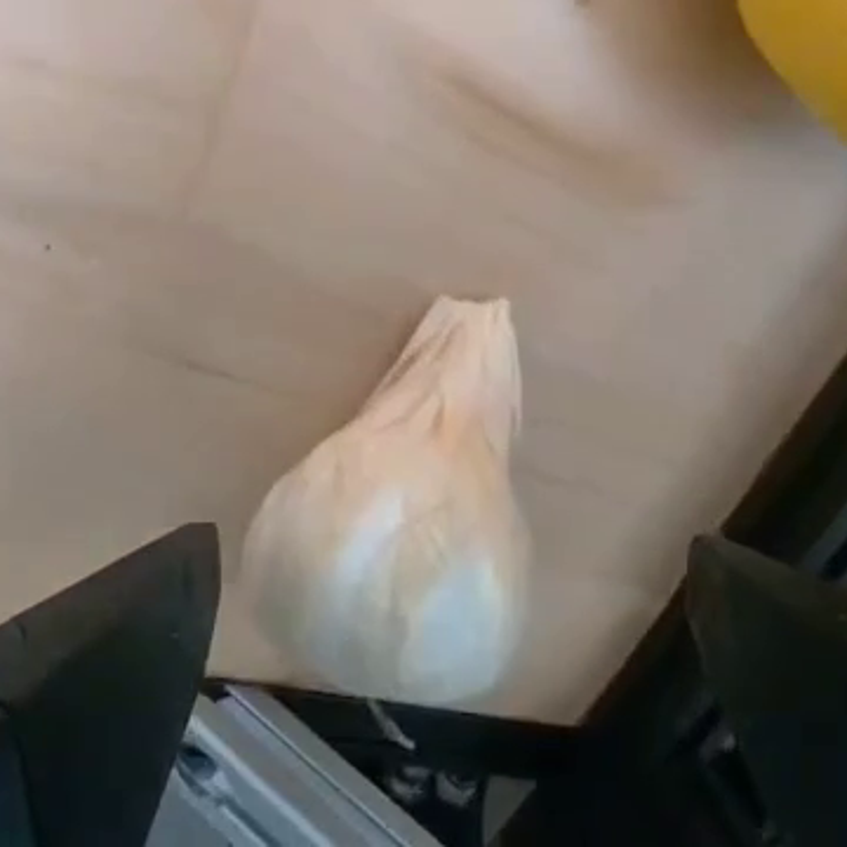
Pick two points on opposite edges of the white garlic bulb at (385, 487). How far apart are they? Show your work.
Actual size ≈ 5.2 cm
Opposite edges: (385, 372), (385, 697)
Size in the image = 697 - 372 = 325 px
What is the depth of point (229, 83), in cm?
10.5
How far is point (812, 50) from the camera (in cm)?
9.6
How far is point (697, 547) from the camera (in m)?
0.105
